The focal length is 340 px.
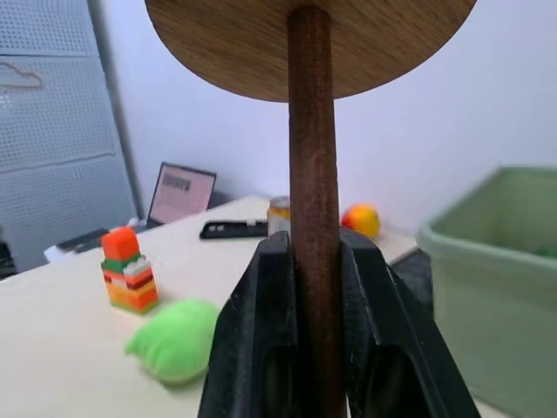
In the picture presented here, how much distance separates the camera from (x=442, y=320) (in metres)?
0.301

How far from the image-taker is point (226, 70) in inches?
4.89

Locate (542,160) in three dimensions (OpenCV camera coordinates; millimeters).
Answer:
(387, -69, 495)

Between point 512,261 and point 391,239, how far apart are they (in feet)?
1.381

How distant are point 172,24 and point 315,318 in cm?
9.4

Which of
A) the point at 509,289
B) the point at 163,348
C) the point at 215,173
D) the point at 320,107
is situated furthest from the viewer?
the point at 215,173

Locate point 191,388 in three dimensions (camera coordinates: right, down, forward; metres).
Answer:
(-0.085, 0.180, 0.339)

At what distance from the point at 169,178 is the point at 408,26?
4.340 ft

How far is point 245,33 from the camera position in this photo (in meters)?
0.106

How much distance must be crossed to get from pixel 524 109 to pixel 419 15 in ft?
1.696

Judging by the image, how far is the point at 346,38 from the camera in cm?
10.8

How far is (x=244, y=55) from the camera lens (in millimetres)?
116

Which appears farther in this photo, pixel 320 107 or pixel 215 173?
pixel 215 173

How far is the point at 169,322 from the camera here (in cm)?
34.8

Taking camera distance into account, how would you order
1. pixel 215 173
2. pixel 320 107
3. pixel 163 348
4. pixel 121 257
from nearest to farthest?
pixel 320 107, pixel 163 348, pixel 121 257, pixel 215 173

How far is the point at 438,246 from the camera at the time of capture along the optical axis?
0.900ft

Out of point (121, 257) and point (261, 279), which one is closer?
point (261, 279)

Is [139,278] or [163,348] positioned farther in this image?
[139,278]

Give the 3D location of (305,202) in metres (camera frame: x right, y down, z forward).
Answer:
(0.007, -0.001, 0.084)

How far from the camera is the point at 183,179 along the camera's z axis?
1.269 metres

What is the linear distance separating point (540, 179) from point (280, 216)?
1.184ft

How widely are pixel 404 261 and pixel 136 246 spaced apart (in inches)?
15.26

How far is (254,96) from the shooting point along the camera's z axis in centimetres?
14.0
